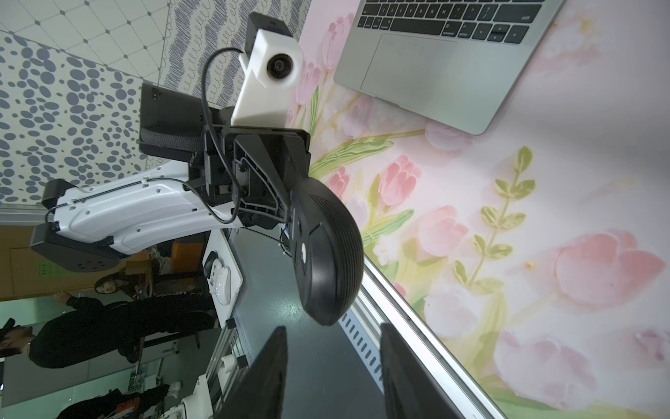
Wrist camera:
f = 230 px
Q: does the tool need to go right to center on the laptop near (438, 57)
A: Yes.
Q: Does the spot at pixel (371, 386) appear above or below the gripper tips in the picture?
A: Below.
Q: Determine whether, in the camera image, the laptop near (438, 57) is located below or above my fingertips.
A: Above.
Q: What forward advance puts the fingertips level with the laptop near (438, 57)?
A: Around 30.4 cm.
